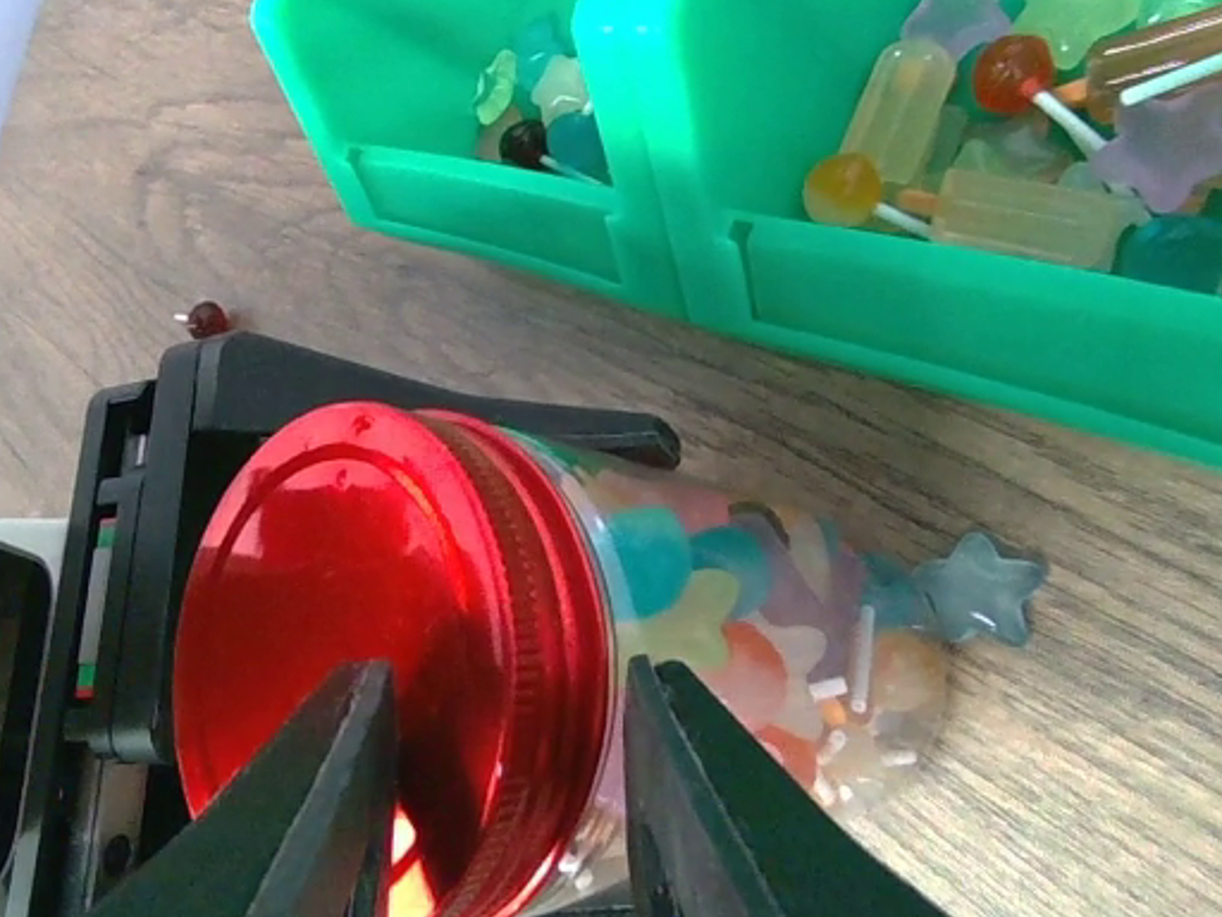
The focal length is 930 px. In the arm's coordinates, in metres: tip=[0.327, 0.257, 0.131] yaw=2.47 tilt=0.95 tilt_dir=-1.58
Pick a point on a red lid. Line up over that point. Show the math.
Red lid: at (399, 536)
Spot straight below the gripper: (509, 715)
Error right in the picture ≈ -0.012 m
Error up in the picture ≈ 0.018 m
Picture right, in the arm's axes = (cos(yaw), sin(yaw)) = (cos(2.47), sin(2.47)) = (-0.783, 0.622)
Picture up, in the arm's axes = (-sin(yaw), cos(yaw)) = (-0.622, -0.783)
Move = error right × picture right + error up × picture up = -0.012 × (-0.783, 0.622) + 0.018 × (-0.622, -0.783) = (-0.002, -0.022) m
New position = tip + move = (0.327, 0.257) + (-0.002, -0.022) = (0.325, 0.235) m
Distance to move = √((-0.002)² + (-0.022)²) = 0.022 m
Lined up before the move (within 0.02 m)? 0.022 ≥ 0.02, so no
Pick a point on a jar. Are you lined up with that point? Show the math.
Jar: at (507, 564)
Spot straight below the gripper: (509, 715)
Error right in the picture ≈ 0.002 m
Error up in the picture ≈ 0.015 m
Picture right, in the arm's axes = (cos(yaw), sin(yaw)) = (cos(2.47), sin(2.47)) = (-0.783, 0.622)
Picture up, in the arm's axes = (-sin(yaw), cos(yaw)) = (-0.622, -0.783)
Move = error right × picture right + error up × picture up = 0.002 × (-0.783, 0.622) + 0.015 × (-0.622, -0.783) = (-0.011, -0.011) m
New position = tip + move = (0.327, 0.257) + (-0.011, -0.011) = (0.316, 0.246) m
Distance to move = √((-0.011)² + (-0.011)²) = 0.016 m
Lined up (within 0.02 m)? 0.016 < 0.02, so yes
